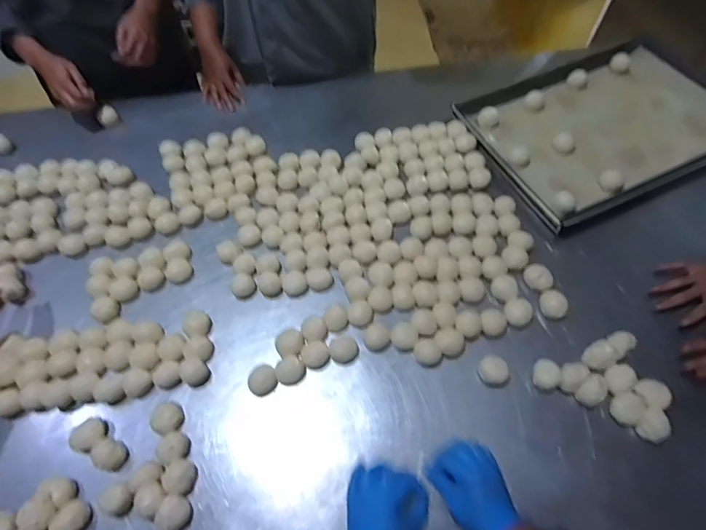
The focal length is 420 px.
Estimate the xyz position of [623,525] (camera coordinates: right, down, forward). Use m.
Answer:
(0.356, 0.343, 0.554)

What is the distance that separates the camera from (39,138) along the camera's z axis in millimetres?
988

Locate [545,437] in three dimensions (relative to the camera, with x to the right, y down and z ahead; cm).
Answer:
(28.0, 25.0, 61.3)

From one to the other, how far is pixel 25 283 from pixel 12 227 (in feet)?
0.46

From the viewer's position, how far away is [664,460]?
2.011 feet

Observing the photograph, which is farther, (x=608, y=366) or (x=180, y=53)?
(x=180, y=53)

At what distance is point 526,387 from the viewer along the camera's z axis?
659 mm

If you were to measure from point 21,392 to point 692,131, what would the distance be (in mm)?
1376

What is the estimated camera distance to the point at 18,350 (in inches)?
27.70

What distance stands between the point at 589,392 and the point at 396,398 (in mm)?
288

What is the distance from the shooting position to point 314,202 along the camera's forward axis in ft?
2.72

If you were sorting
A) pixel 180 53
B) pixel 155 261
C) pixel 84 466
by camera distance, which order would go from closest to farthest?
pixel 84 466 → pixel 155 261 → pixel 180 53

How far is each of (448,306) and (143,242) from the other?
0.60m

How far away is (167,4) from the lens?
0.99 m

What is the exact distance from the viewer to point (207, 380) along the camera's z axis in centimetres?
68.0

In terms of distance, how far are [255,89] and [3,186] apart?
58.2cm

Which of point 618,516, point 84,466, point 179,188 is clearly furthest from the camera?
point 179,188

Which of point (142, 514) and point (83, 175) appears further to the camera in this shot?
point (83, 175)

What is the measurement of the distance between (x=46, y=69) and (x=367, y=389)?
3.149ft

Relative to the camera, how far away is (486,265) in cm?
75.7

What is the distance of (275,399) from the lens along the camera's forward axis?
2.180ft

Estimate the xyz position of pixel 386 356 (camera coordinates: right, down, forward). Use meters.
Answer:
(0.055, 0.148, 0.684)
